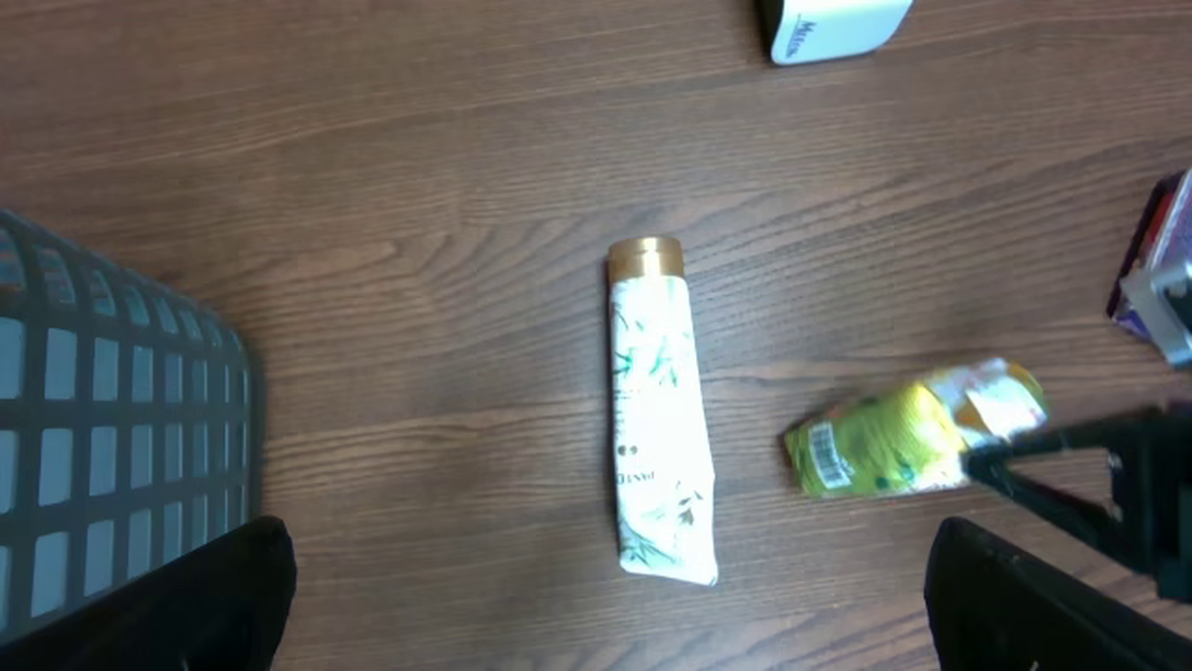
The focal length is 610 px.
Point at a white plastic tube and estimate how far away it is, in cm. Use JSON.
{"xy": [660, 429], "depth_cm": 35.6}
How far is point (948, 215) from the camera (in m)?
0.42
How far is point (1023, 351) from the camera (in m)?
0.41
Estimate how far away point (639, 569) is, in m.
0.36
